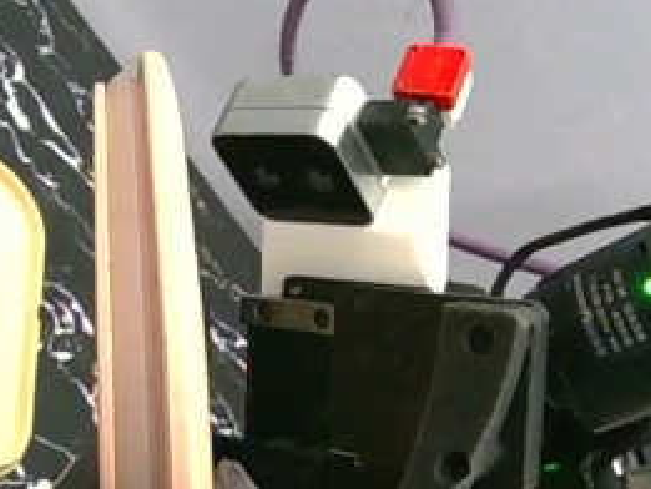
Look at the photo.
Which one's further back, the point at (270, 220) or the point at (91, 318)? Use a full sentence.
Of the point at (270, 220) and the point at (91, 318), the more remote from the camera is the point at (91, 318).

Tell me the distance between the camera and the point at (642, 385). Use cm. A rough figure will do. Use a full sentence.
The photo places the point at (642, 385) at a depth of 35 centimetres.

how far away is the point at (594, 430) from the camera in this shot
Use cm. A rough figure will do. Use a full sentence.
From the viewpoint of this photo, the point at (594, 430) is 37 centimetres away.

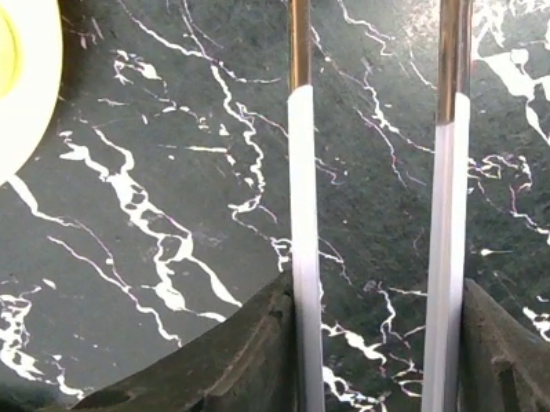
Which one's further back, the point at (450, 53) or the point at (246, 177)? Use a full sentence.
Of the point at (450, 53) and the point at (246, 177), the more remote from the camera is the point at (246, 177).

Tell me the distance between the camera and the point at (390, 155). Use cm. A rough figure will do. Use a full sentence.
The photo places the point at (390, 155) at a depth of 29 centimetres.

how far away is the point at (182, 55) from the camera in this shot
Use cm. A rough figure will do. Use a full sentence.
From the viewpoint of this photo, the point at (182, 55) is 28 centimetres away.

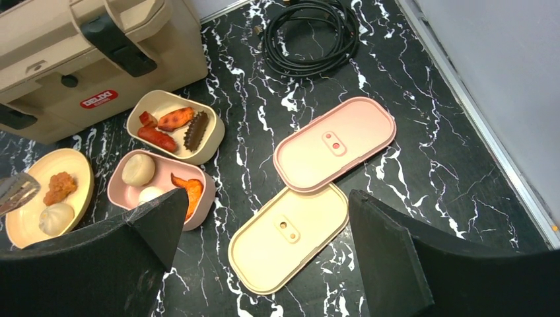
Which one's further back, the point at (12, 153) or the point at (129, 287)? Use a full sentence.
Of the point at (12, 153) and the point at (129, 287), the more remote from the camera is the point at (12, 153).

Tell me the distance between the camera and the point at (493, 169). Use cm. A rough figure will do. Use a full sentence.
The photo places the point at (493, 169) at a depth of 37 centimetres.

how far away is the point at (98, 117) from the camera in this shot
Use cm. A rough figure will do. Use a full sentence.
From the viewpoint of this photo, the point at (98, 117) is 59 centimetres away.

